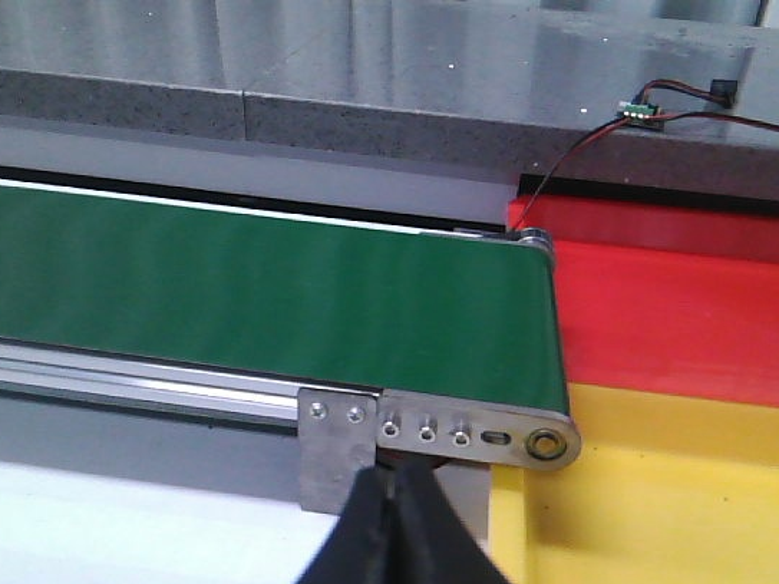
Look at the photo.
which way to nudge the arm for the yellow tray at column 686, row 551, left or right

right

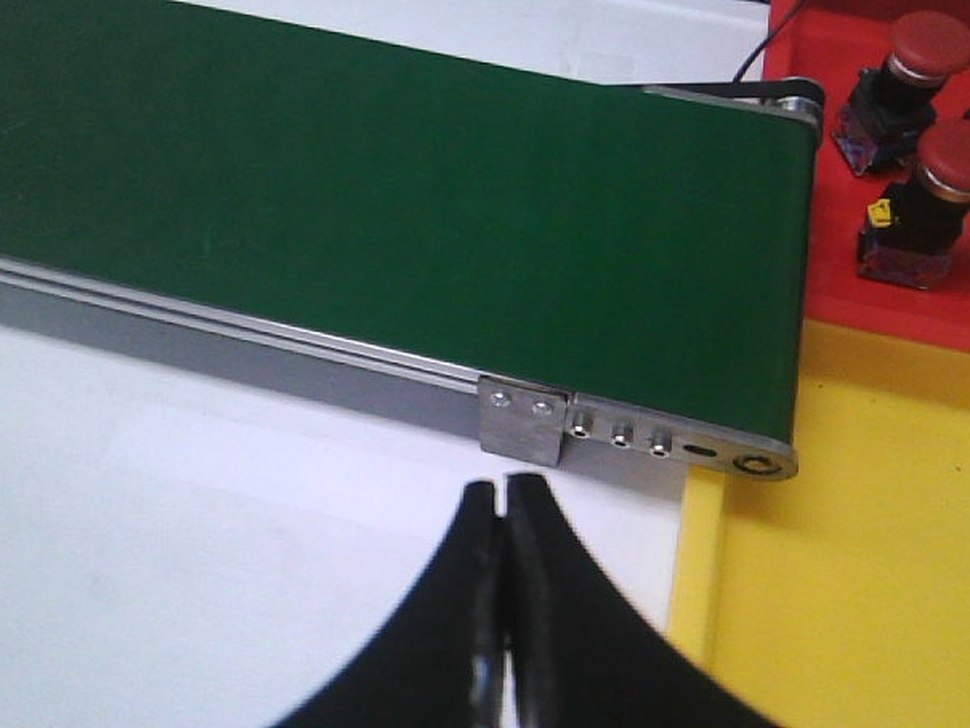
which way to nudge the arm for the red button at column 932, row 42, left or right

right

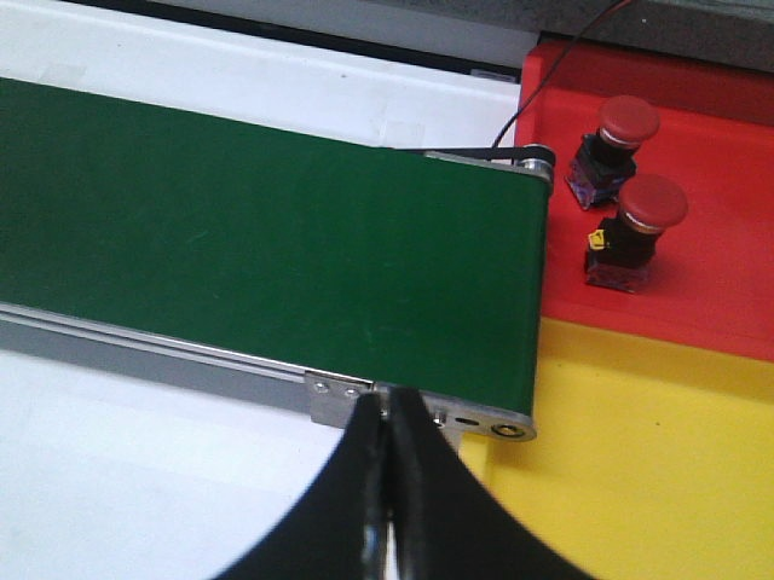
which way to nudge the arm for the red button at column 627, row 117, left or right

right

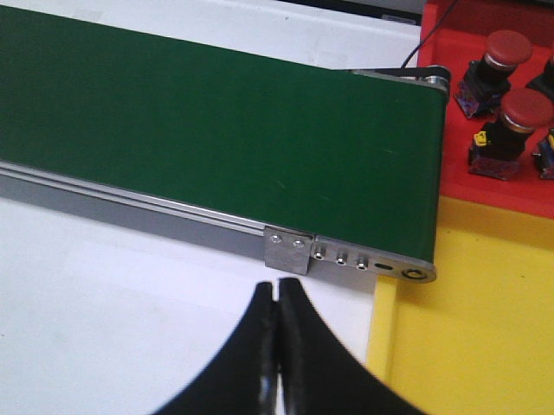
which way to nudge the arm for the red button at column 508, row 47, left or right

right

